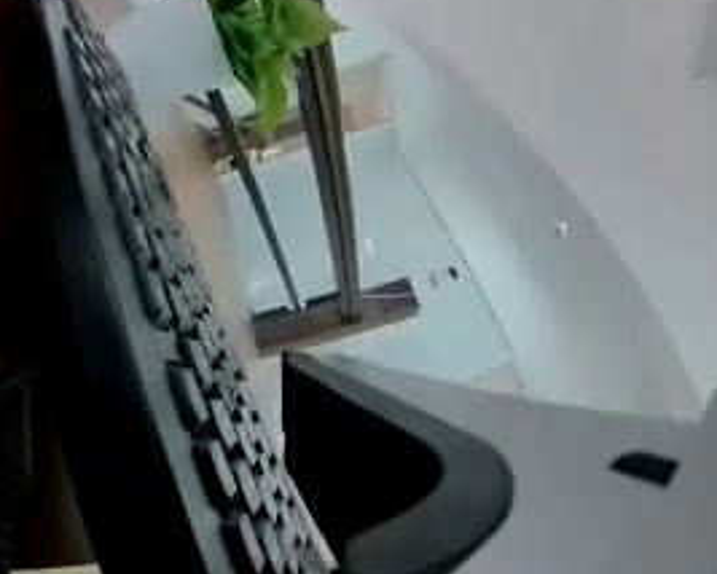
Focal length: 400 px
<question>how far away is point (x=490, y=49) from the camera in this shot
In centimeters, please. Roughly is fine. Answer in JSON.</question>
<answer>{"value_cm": 270}</answer>
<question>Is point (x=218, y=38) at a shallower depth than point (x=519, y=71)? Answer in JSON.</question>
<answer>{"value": true}</answer>
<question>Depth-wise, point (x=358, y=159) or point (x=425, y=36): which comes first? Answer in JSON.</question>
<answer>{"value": "point (x=425, y=36)"}</answer>
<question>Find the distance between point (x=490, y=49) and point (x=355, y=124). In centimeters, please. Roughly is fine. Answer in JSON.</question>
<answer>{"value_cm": 182}</answer>
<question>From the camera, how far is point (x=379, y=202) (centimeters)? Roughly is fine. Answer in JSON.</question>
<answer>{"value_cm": 437}</answer>
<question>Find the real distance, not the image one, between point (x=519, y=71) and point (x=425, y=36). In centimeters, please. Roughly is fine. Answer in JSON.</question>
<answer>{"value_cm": 77}</answer>
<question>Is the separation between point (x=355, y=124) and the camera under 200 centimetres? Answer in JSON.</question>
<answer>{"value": false}</answer>
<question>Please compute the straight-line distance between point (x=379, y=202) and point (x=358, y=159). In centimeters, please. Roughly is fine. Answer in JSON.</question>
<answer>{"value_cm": 59}</answer>
